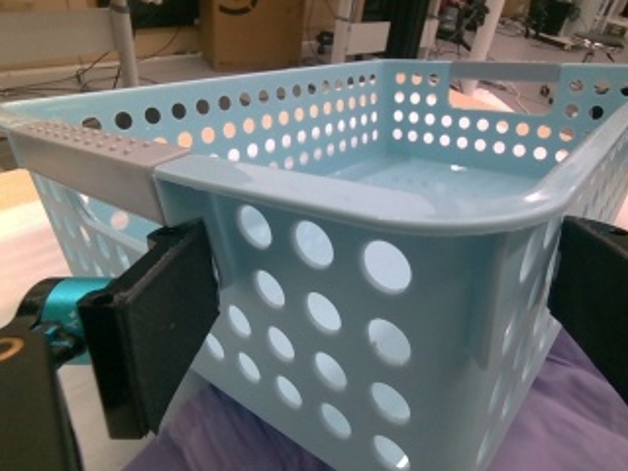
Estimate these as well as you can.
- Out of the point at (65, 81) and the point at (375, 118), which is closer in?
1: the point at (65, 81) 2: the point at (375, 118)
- 2
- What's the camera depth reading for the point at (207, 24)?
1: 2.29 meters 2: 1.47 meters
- 1
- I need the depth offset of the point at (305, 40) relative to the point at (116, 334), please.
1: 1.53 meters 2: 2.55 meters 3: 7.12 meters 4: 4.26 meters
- 2
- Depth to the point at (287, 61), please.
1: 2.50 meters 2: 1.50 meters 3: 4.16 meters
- 1
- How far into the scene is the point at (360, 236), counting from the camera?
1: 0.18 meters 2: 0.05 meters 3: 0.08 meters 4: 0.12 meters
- 3
